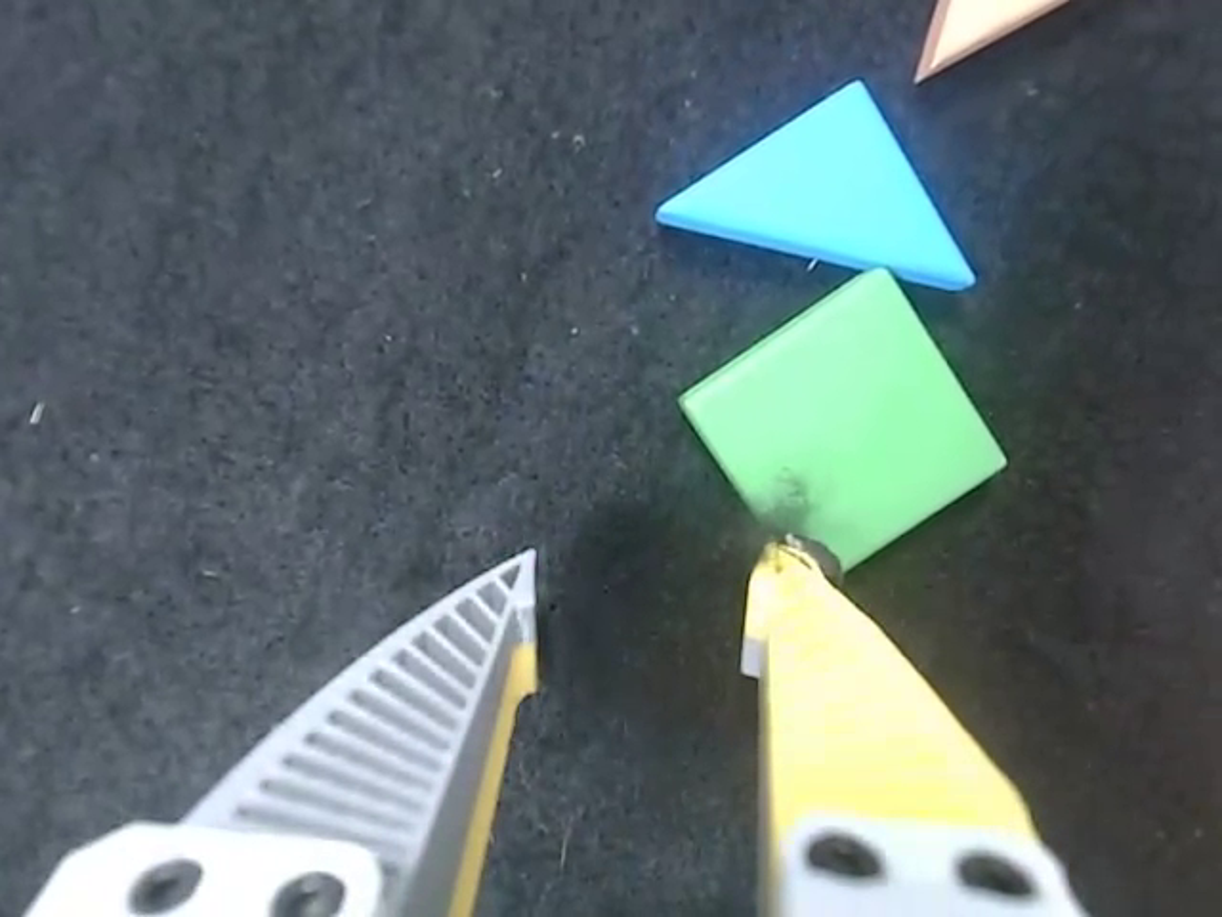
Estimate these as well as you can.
In this picture, how far from the camera is the green square at (842, 425)?
A: 12.7 centimeters B: 27.9 centimeters
A: 12.7 centimeters
Could a parallel gripper set to 2 centimeters close around the green square at (842, 425)?
A: No B: Yes
A: No
Need depth of the tan triangle at (965, 33) from the camera.
A: 27.4 centimeters B: 12.7 centimeters C: 59.2 centimeters D: 128.0 centimeters
B: 12.7 centimeters
Camera distance of the light blue triangle at (829, 190)?
A: 12.6 centimeters B: 8.3 centimeters
A: 12.6 centimeters
